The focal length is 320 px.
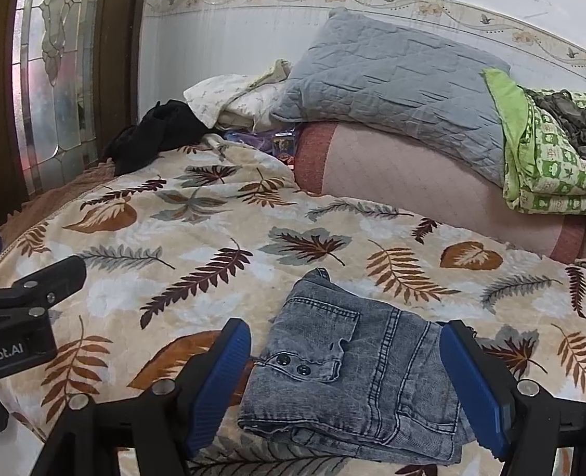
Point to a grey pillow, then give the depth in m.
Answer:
[394, 88], 0.655 m

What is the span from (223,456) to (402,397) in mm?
191

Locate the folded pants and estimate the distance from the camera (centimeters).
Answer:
(363,374), 29.9 centimeters

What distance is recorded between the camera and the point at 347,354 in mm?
329

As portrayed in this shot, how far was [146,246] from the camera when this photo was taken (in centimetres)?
51.9

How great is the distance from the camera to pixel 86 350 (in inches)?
12.84

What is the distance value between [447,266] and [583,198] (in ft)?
1.28

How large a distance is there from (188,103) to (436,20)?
2.575ft

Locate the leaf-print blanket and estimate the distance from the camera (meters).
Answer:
(180, 244), 0.532 meters

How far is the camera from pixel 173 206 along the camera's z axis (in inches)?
24.68

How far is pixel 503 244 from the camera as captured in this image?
0.64 meters

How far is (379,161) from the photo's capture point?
72.6 centimetres

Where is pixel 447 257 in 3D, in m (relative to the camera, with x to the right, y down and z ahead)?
(0.304, 0.040, 0.580)

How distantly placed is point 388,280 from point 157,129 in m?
0.72

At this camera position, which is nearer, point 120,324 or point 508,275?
point 120,324

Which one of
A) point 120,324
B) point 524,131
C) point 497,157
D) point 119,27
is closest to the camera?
point 120,324

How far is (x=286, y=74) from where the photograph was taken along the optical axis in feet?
2.86

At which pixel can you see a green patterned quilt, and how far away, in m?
[575, 167], 0.456 m

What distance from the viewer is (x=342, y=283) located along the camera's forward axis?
1.627 ft

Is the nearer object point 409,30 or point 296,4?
point 409,30

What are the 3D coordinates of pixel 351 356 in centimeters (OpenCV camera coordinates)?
(6.1, 12.9, 32.5)
